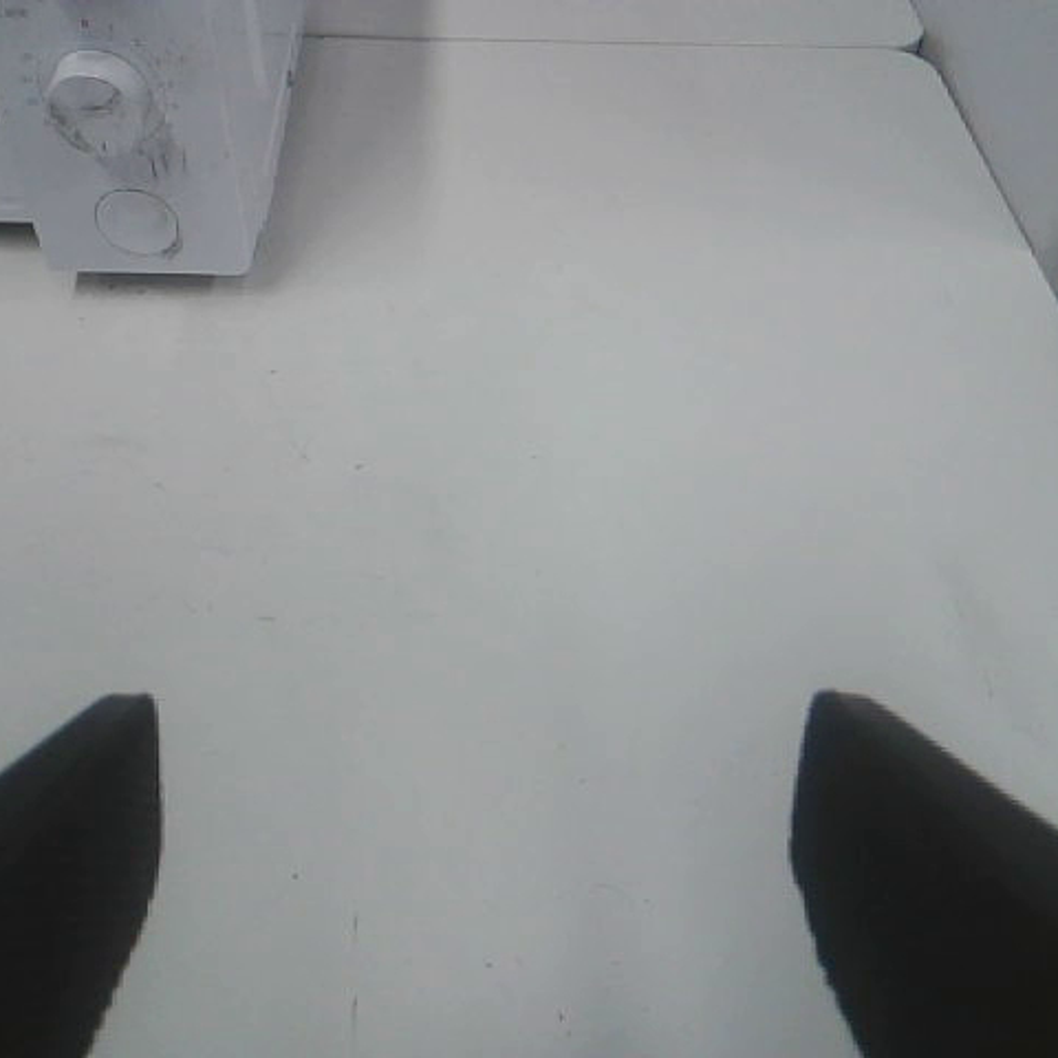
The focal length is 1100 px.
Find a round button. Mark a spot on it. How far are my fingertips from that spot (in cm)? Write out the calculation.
Where the fingertips would meet: pixel (483, 771), depth ≈ 12.0 cm
Round button: pixel (137, 221), depth ≈ 48.6 cm
Ahead = object depth - fingertip depth = 48.6 - 12.0 = 36.6 cm
Right of the fingertips ≈ -15.1 cm
Down from the fingertips ≈ -14.7 cm
Total distance = sqrt(ahead^2 + right^2 + down^2) = sqrt(36.6^2 + (-15.1)^2 + (-14.7)^2) = 42.2 cm
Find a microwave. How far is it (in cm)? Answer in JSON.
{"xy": [113, 126], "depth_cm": 43.2}
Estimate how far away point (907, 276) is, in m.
0.547
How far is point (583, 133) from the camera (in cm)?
62.0
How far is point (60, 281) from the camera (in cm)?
52.7
